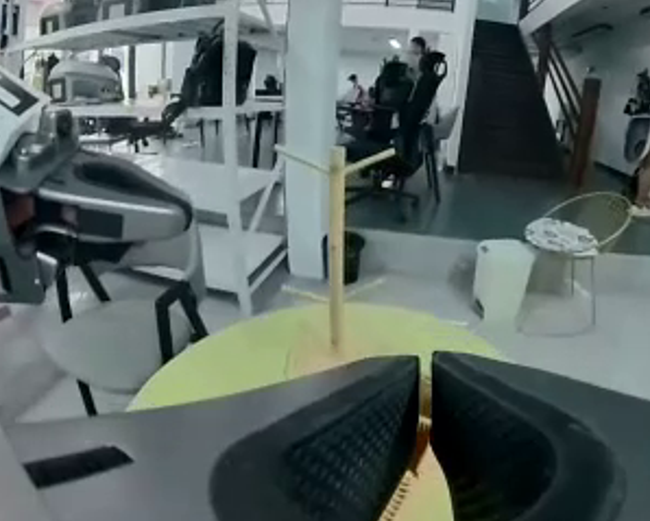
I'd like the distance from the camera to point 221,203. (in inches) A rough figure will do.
63
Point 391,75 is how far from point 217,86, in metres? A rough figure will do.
2.14
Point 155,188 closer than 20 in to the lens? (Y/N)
Y
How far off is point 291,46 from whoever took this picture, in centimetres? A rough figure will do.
155
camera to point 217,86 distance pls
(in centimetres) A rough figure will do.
131
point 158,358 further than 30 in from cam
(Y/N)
Y
